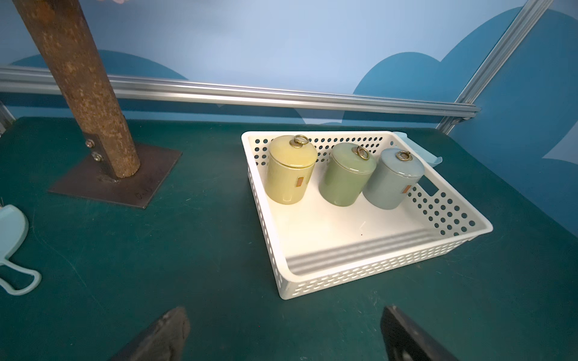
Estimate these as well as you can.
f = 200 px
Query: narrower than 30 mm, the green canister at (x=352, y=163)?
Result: No.
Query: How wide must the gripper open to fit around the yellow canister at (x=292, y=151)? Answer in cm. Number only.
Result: 7.0
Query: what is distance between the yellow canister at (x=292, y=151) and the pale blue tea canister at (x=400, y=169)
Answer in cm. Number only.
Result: 18.5
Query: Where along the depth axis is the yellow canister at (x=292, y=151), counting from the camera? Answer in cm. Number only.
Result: 30.6
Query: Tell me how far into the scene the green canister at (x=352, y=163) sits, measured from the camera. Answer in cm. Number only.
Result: 32.1
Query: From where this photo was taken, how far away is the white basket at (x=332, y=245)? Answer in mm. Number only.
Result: 318
